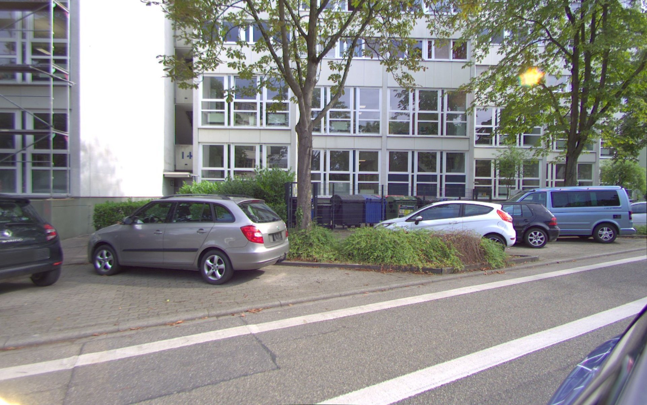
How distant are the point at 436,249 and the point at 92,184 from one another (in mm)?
12030

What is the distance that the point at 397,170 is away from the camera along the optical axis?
82.2ft

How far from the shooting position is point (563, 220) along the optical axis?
39.5ft

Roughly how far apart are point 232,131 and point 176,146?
141 inches

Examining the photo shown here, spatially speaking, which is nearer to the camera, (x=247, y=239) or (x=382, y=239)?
(x=247, y=239)

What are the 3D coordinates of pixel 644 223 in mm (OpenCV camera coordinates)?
(13489, 1005, 13854)

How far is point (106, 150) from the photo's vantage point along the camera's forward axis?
42.8 feet

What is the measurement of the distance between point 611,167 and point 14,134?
40.2 meters

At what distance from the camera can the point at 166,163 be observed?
18.5 m

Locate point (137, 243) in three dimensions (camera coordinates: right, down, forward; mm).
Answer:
(-3362, 801, 6206)

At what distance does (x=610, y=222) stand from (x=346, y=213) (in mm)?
9314

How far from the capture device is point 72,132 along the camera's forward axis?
11521 millimetres

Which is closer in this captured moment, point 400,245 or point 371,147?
point 400,245

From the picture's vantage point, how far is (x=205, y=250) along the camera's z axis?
5897 millimetres

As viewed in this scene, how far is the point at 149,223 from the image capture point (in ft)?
20.3

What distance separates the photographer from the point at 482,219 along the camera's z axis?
29.2 feet

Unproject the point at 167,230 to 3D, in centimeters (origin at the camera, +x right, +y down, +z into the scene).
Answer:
(-272, 54, 600)

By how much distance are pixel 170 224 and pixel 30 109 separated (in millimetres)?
9828

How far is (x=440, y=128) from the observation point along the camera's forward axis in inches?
813

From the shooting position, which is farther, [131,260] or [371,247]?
[371,247]

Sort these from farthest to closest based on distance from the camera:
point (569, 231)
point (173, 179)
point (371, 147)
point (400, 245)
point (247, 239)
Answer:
point (371, 147)
point (173, 179)
point (569, 231)
point (400, 245)
point (247, 239)

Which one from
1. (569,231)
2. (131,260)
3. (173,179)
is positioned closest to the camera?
(131,260)

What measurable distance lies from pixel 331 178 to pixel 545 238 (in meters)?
12.2
